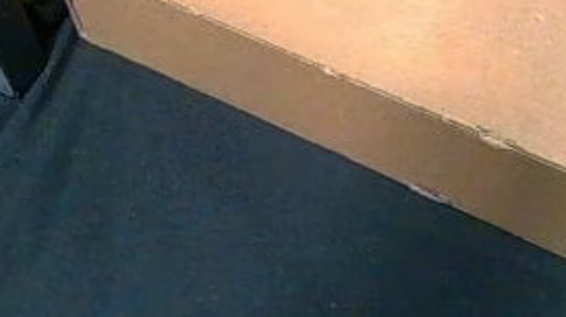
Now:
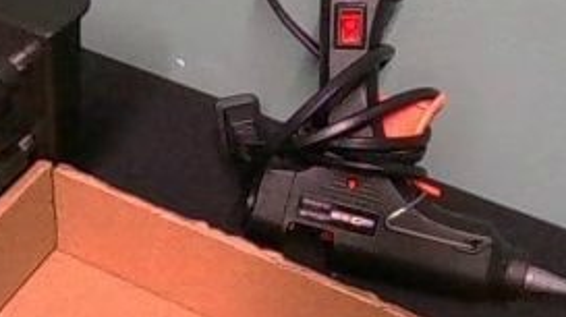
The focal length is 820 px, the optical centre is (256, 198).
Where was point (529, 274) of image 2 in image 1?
out of view
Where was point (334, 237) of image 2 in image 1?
out of view
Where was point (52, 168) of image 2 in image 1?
out of view
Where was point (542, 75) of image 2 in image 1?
out of view
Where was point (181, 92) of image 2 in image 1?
out of view
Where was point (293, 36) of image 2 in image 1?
out of view
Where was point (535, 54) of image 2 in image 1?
out of view
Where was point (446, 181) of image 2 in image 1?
out of view
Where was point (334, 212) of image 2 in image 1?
out of view
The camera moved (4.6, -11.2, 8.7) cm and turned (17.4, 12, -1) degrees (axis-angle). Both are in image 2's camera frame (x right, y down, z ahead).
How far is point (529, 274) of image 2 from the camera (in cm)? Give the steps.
Same point in image 1: out of view, so can't triangulate
Estimated depth: about 29.2 cm
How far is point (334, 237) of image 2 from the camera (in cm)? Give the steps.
Same point in image 1: out of view, so can't triangulate
Estimated depth: about 28.8 cm
